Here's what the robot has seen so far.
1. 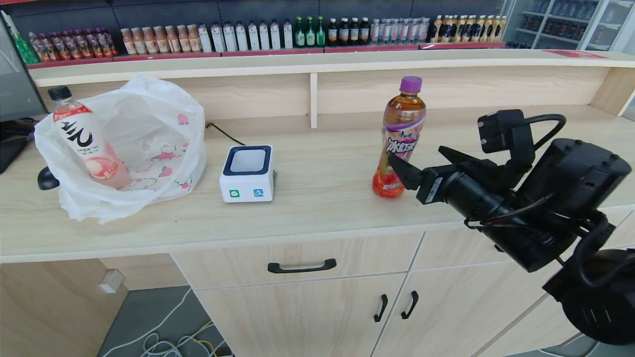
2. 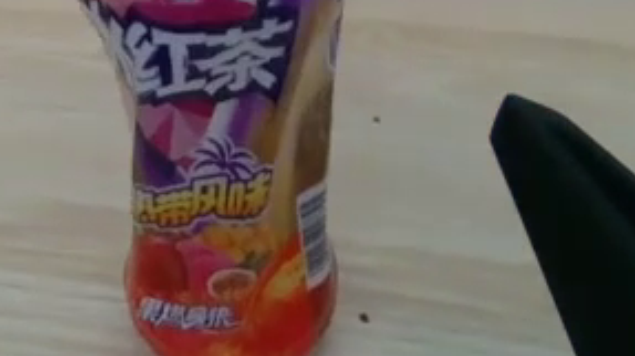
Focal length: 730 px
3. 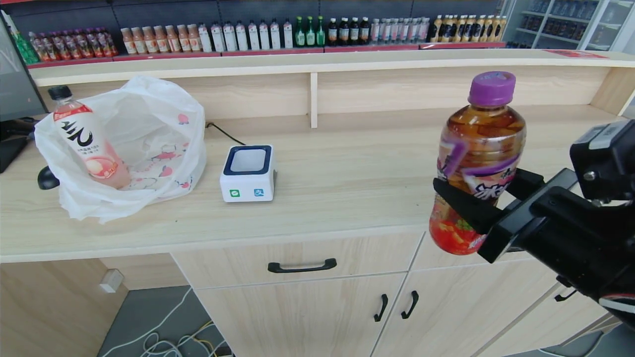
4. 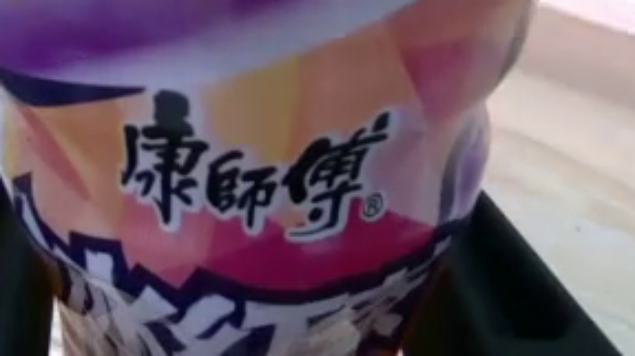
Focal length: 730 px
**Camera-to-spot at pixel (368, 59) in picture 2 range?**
approx. 0.340 meters

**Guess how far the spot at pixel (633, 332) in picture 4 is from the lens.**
approx. 0.368 meters

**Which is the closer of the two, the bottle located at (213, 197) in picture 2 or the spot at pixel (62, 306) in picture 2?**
the bottle located at (213, 197) in picture 2

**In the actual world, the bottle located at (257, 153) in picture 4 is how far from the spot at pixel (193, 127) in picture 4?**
approx. 0.007 meters

